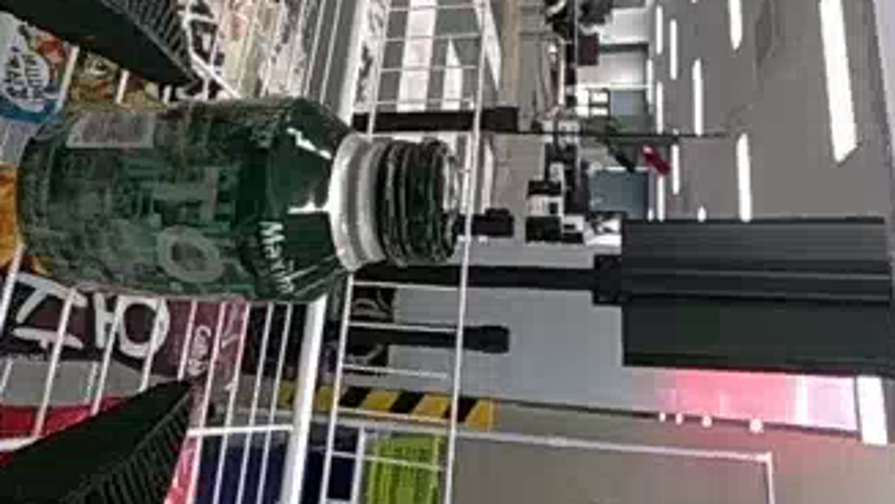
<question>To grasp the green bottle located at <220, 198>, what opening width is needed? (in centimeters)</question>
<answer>5.7 cm</answer>
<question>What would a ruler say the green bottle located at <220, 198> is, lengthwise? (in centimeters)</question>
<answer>13.2 cm</answer>
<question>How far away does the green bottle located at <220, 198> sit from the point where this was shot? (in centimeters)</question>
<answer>16.4 cm</answer>
